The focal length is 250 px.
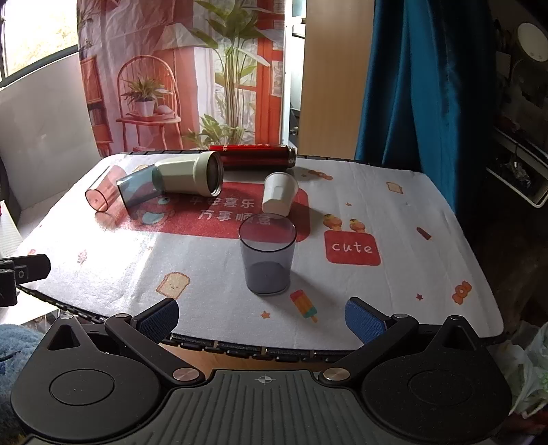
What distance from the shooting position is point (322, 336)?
0.293 metres

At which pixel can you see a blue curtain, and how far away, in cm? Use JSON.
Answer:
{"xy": [411, 86], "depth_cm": 46.7}

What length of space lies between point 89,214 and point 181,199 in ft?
0.706

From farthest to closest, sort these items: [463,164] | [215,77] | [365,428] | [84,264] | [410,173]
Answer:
[215,77]
[410,173]
[463,164]
[84,264]
[365,428]

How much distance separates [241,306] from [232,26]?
97.1 cm

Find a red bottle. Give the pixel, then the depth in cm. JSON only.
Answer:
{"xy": [253, 156], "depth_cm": 55.0}

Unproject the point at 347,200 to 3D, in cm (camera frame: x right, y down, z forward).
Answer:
(17.1, -8.0, 50.5)

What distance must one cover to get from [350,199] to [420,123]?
0.293 m

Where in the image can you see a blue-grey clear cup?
(137, 192)

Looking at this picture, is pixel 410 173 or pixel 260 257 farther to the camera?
pixel 410 173

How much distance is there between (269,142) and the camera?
3.307 feet

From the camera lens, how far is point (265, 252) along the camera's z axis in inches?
10.87

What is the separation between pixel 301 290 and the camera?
344mm

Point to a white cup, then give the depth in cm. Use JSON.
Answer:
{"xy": [279, 199], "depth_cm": 42.1}

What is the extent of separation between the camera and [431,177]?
563mm

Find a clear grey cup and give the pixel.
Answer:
(267, 257)

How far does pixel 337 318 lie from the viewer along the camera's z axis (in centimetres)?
31.1

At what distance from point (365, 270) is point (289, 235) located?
0.154 meters

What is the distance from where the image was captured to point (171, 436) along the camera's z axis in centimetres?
3.6

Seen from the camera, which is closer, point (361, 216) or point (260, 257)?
point (260, 257)

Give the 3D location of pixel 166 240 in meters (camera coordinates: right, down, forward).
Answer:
(-0.165, 0.002, 0.410)

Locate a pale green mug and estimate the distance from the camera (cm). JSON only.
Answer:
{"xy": [190, 178], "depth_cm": 45.2}

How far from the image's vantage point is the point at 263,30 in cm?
70.0
